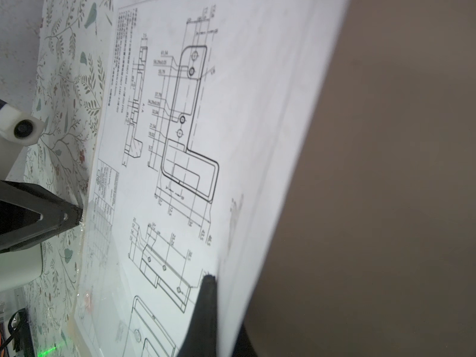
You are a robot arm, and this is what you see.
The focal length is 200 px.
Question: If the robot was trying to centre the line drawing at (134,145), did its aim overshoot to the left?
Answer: no

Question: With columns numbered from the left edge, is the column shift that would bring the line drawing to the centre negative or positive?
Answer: positive

